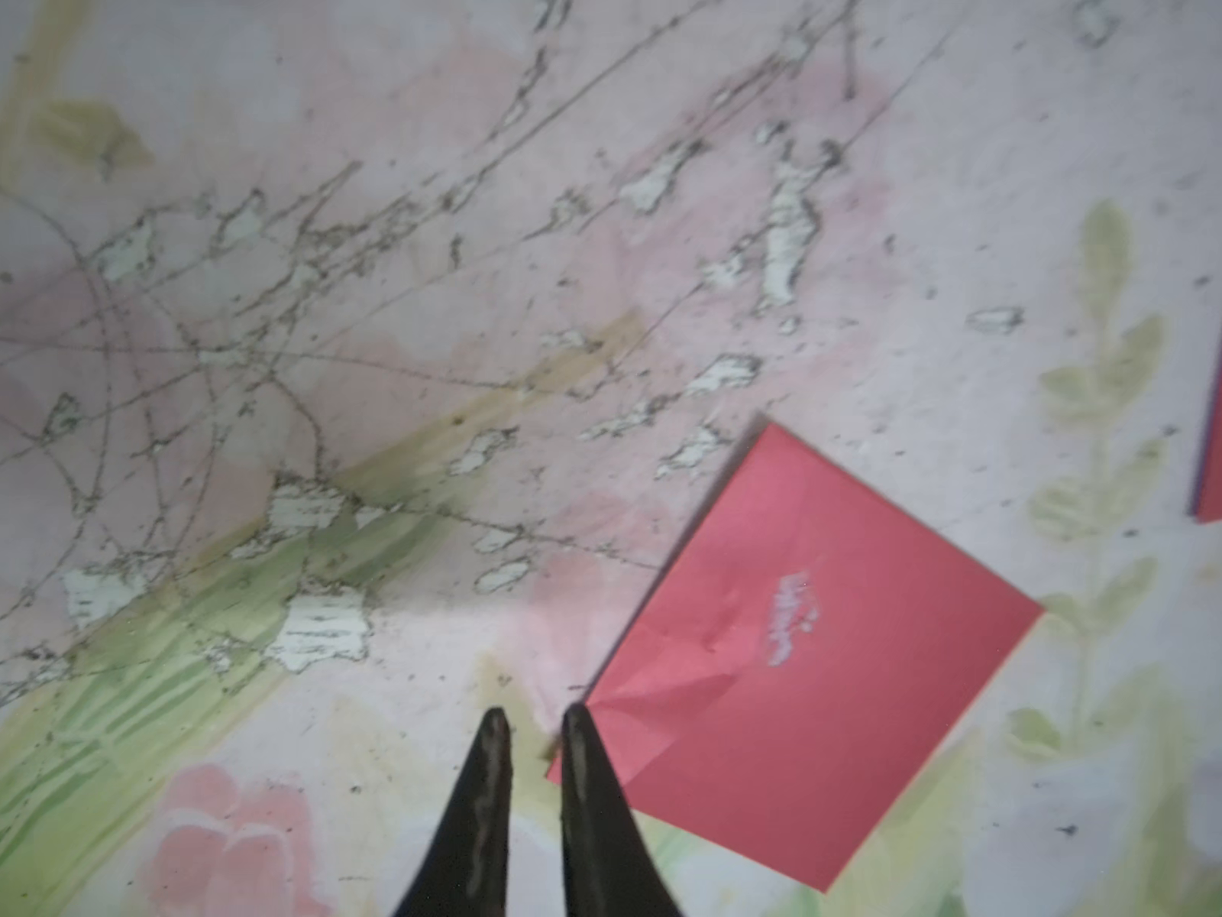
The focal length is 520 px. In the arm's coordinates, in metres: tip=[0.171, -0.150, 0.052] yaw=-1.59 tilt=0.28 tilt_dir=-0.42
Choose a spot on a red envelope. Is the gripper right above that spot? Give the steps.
Red envelope: at (824, 632)
Going straight down, the gripper lands at: (519, 613)
Offset right in the picture ≈ 0.087 m
Offset up in the picture ≈ -0.010 m
Picture right, in the arm's axes = (cos(yaw), sin(yaw)) = (cos(-1.59), sin(-1.59)) = (-0.019, -1.000)
Picture up, in the arm's axes = (-sin(yaw), cos(yaw)) = (1.000, -0.019)
Move = offset right · picture right + offset up · picture up = 0.087 · (-0.019, -1.000) + (-0.010) · (1.000, -0.019) = (-0.012, -0.087) m
New position = tip + move = (0.171, -0.150) + (-0.012, -0.087) = (0.159, -0.237) m
Distance to move = √((-0.012)² + (-0.087)²) = 0.088 m
Lined up (within 0.02 m)? 0.088 ≥ 0.02, so no
